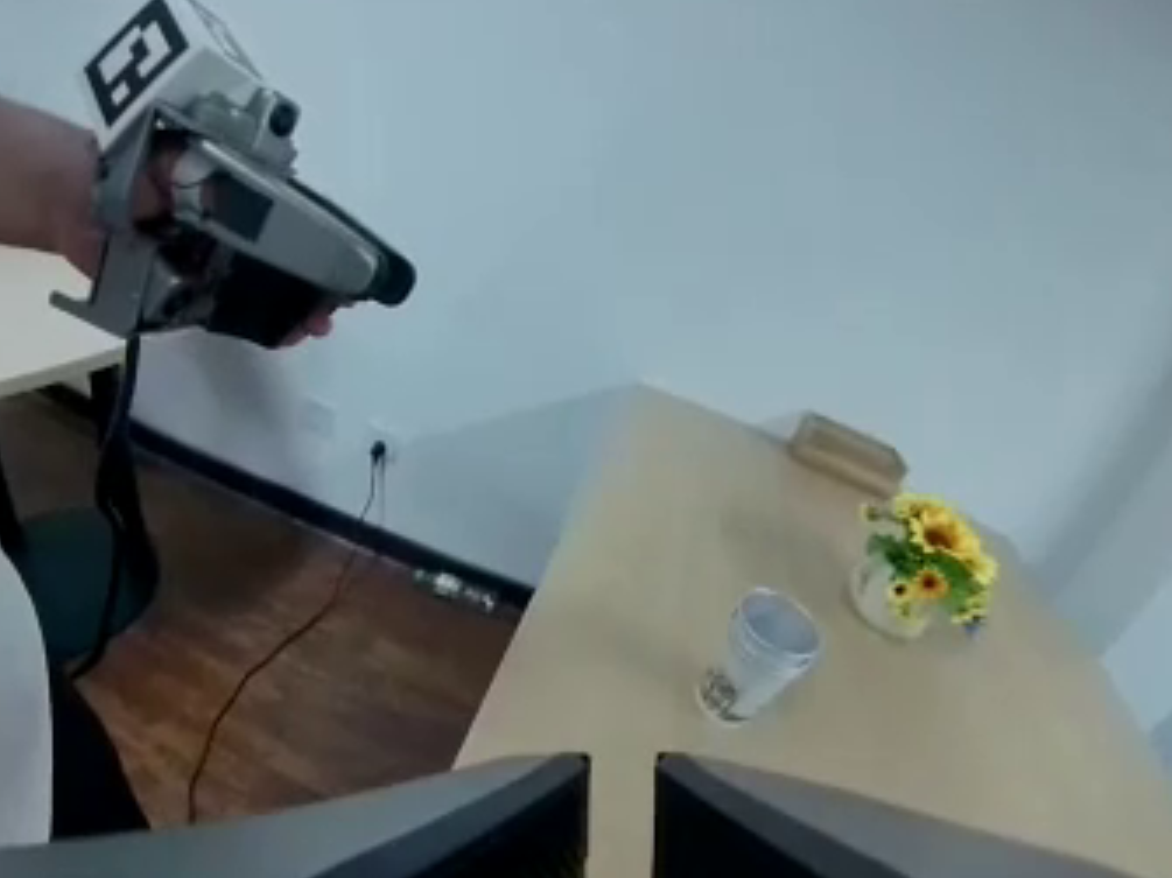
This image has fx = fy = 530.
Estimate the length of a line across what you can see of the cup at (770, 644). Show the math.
Real size ≈ 11.4 cm
Edge pixels: (732, 721), (793, 599)
Apparent size = √((793 - 732)² + (721 - 599)²) = 136 px
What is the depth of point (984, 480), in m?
1.078
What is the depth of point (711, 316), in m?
1.028
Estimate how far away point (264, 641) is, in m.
1.123
